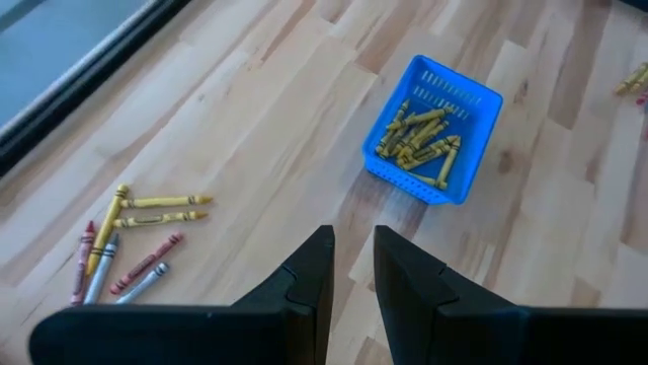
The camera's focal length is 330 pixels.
The axial distance from the jaws to the pink crayon seen at (125, 282) is 166 mm.
In the eye-in-hand camera, the up/down gap between the gripper's aim and the pink crayon seen at (125, 282) is 140 mm down.
As shown by the wrist cam, the gripper reaches the blue basket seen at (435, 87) in aim by moving up.
The lateral move that lines the hand up with the blue basket is 123 mm right.
The gripper's remaining advance to be level with the yellow crayon seen at (123, 189) is 224 mm.
In this image, the pink crayon seen at (125, 282) sits on the gripper's left.
Counting only the direction the gripper points, the blue basket is ahead of the jaw tips by 322 mm.
Seen from the wrist camera, the yellow crayon seen at (123, 189) is offset from the fingertips by 225 mm left.
